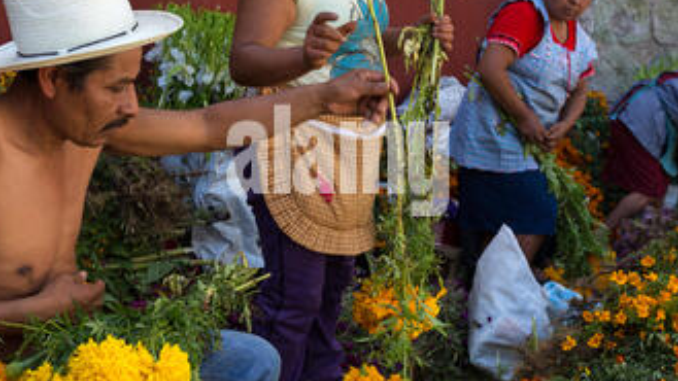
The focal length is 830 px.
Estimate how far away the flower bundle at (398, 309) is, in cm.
215.0
